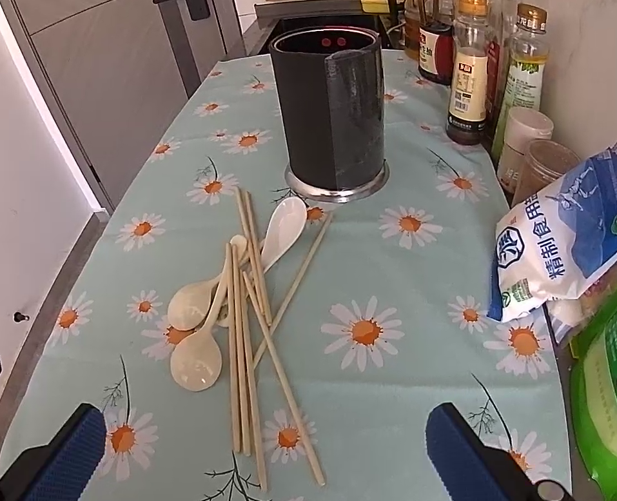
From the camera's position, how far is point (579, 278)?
0.258m

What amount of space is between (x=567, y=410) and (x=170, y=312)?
1.148ft

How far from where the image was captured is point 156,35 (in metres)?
1.236

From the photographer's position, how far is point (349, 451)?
245mm

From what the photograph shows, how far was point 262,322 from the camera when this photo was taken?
0.317 m

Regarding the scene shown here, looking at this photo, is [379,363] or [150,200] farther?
[150,200]

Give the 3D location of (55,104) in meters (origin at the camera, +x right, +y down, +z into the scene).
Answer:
(-1.081, -0.689, 1.403)

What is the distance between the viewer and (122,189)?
1782 mm

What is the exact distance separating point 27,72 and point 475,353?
1.859m

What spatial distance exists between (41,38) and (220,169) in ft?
4.597

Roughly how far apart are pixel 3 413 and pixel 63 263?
77.4cm

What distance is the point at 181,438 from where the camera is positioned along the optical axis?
0.850ft

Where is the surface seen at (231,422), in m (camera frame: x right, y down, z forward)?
(-0.055, 0.126, 0.266)

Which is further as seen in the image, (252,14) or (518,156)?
(252,14)

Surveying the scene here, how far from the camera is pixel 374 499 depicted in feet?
0.720

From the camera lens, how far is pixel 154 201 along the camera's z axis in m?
0.467

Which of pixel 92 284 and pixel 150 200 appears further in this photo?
pixel 150 200

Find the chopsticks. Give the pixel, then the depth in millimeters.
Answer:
(251, 342), 311 millimeters
